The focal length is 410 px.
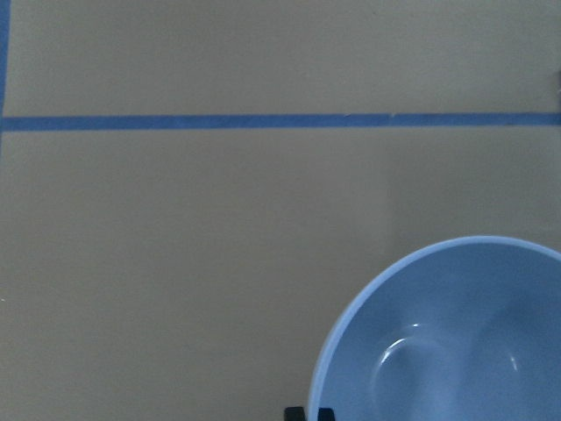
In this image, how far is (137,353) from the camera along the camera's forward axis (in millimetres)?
254

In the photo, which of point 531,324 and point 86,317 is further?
point 86,317

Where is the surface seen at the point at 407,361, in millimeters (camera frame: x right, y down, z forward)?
(68, 81, 219)

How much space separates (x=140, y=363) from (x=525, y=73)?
335 mm

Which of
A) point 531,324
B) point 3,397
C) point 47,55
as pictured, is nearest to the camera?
point 531,324

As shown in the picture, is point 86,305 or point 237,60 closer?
point 86,305

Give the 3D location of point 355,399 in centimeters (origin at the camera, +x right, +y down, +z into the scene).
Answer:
(3.8, 9.6, 20.9)

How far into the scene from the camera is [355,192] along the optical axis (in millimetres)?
277

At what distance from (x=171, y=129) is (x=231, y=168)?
48 millimetres

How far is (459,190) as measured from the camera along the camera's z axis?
0.927 ft

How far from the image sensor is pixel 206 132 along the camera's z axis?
0.901 feet

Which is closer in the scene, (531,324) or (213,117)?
(531,324)

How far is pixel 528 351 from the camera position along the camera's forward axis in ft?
0.673

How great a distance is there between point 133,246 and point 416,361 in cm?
18.3

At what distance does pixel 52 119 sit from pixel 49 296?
0.115 meters

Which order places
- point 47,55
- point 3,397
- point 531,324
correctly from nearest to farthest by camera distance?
point 531,324, point 3,397, point 47,55

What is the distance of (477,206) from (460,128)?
56mm

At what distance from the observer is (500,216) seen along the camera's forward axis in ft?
0.928

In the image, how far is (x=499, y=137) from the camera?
0.290m

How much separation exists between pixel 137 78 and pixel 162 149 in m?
0.053

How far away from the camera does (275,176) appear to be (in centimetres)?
27.4

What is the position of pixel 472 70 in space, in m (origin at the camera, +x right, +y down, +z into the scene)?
(0.139, -0.103, 0.295)

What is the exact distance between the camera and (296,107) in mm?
282
